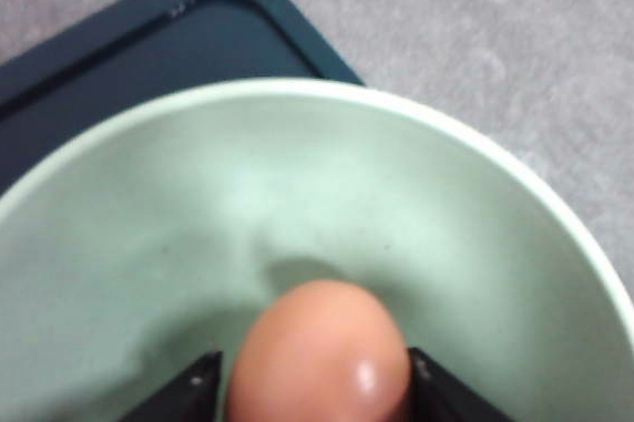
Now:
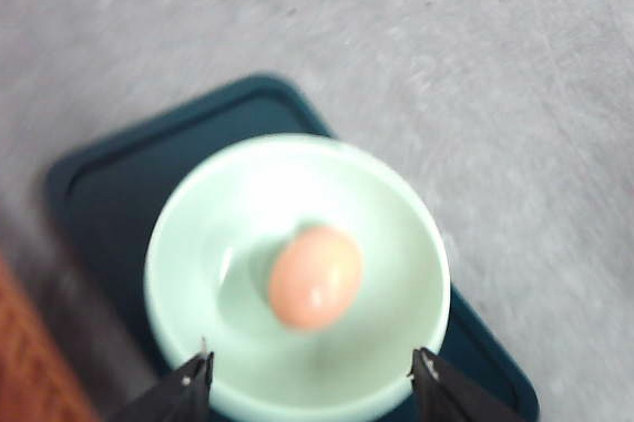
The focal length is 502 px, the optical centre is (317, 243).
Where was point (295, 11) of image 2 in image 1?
out of view
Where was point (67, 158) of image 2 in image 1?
out of view
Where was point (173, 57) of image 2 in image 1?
out of view
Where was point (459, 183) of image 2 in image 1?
[576, 132]
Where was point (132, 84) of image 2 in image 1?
out of view
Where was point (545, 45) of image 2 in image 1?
out of view
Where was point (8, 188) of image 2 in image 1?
out of view
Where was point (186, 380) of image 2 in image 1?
on the gripper
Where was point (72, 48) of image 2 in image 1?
out of view
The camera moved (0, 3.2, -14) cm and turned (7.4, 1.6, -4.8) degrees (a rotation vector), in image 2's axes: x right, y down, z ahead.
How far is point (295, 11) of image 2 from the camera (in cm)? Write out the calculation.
Same point in image 1: out of view, so can't triangulate
Depth ≈ 36.3 cm
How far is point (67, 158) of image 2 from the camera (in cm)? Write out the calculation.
Same point in image 1: out of view, so can't triangulate
Depth ≈ 28.2 cm
